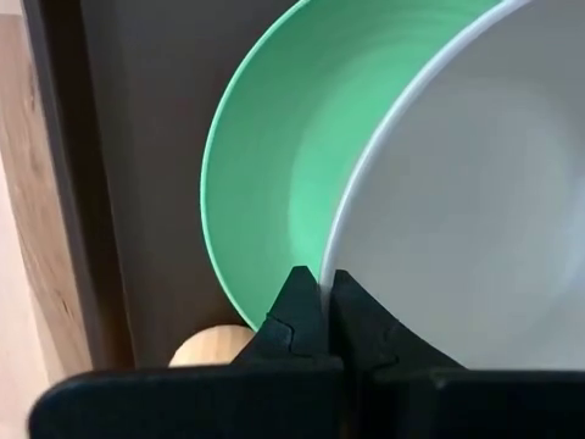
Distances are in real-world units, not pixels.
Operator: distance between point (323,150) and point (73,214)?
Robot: About 15.4 centimeters.
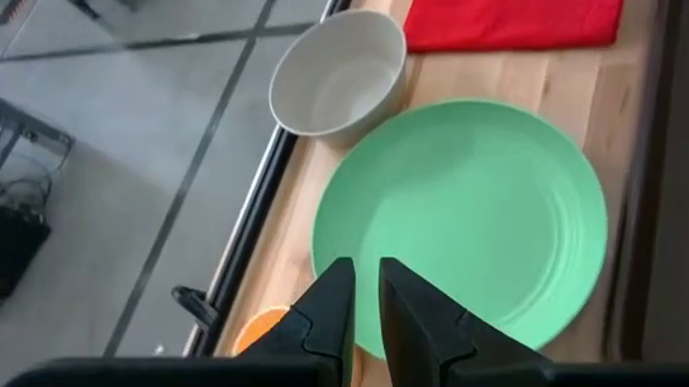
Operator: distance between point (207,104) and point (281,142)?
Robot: About 180.8 centimeters.
